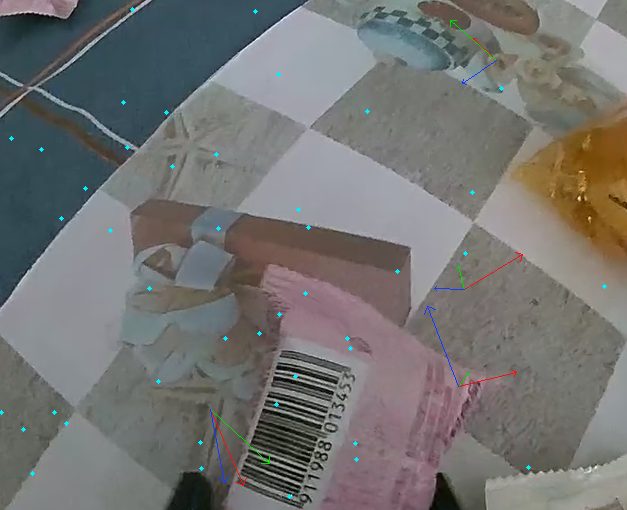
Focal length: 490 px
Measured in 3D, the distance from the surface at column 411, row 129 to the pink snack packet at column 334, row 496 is 13 cm.
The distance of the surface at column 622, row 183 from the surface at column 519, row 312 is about 5 cm.
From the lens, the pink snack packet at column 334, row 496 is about 9 cm away.
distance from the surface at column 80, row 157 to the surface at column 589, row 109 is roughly 21 cm
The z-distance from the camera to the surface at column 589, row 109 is 19 cm.
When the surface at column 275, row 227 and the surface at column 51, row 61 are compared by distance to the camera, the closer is the surface at column 275, row 227.
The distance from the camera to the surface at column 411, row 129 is 18 cm.
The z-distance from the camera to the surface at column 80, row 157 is 17 cm.
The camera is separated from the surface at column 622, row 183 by 13 cm.
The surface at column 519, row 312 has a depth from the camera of 14 cm.
